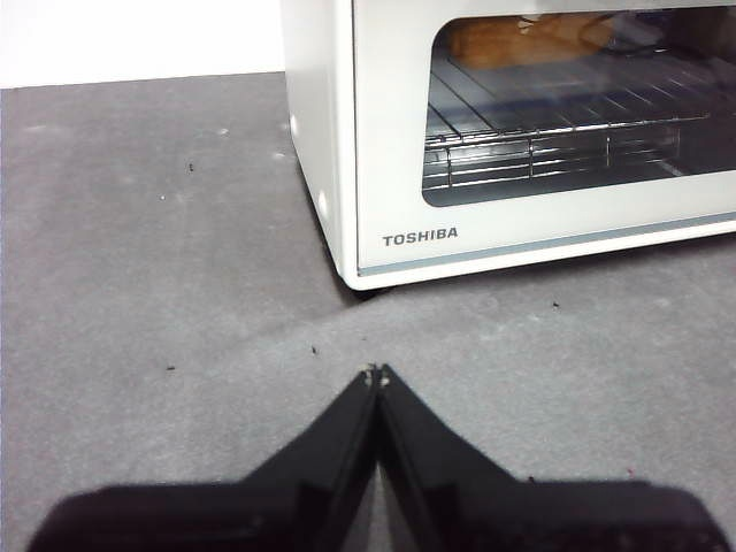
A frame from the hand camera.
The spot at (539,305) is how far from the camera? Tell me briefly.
Roughly 12.1 inches.

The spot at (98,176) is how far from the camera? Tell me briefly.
Roughly 16.9 inches.

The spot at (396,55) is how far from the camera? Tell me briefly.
Roughly 8.3 inches.

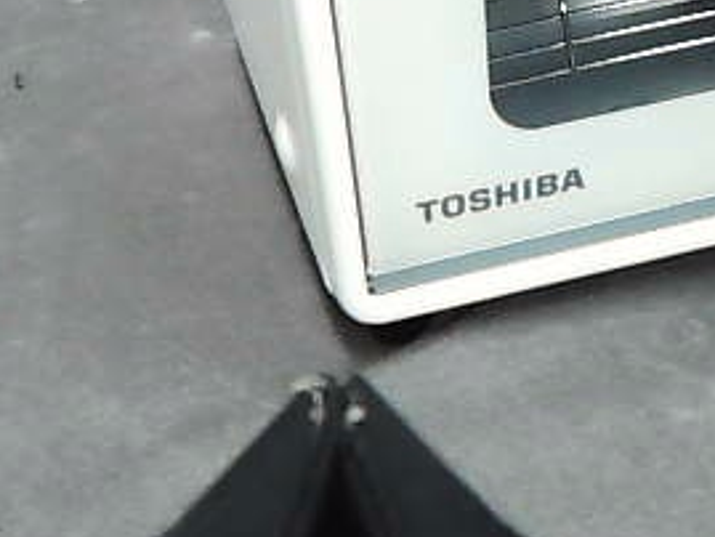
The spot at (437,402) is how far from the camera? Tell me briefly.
Roughly 12.0 inches.

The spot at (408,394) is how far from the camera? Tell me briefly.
Roughly 12.1 inches.

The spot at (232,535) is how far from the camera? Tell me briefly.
Roughly 3.7 inches.

